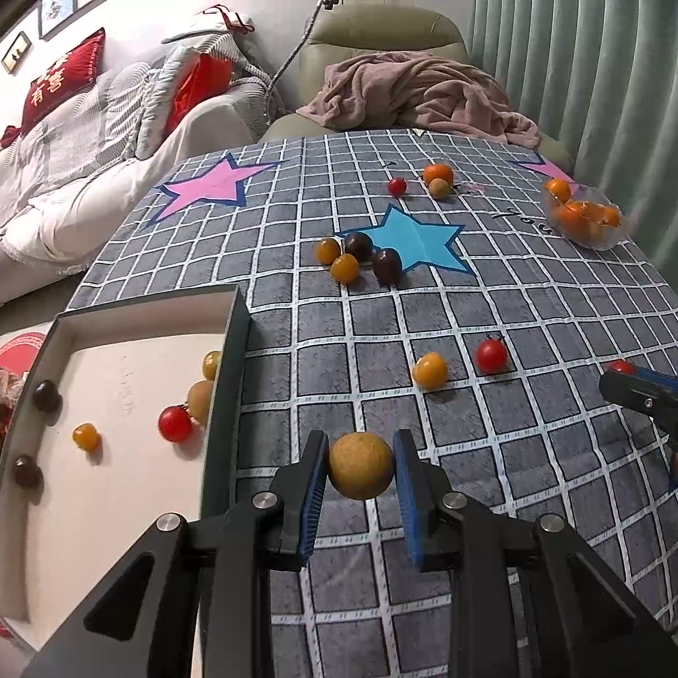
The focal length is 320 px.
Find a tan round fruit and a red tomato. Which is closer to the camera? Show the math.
Tan round fruit: pixel (361, 462), depth ≈ 9.8 cm
Red tomato: pixel (492, 354), depth ≈ 19.7 cm
Depths: 9.8 < 19.7
Answer: tan round fruit
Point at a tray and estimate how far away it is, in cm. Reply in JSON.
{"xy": [121, 361], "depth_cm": 21.0}
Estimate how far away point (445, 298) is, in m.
0.248
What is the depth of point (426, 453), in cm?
17.6
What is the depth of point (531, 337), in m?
0.225
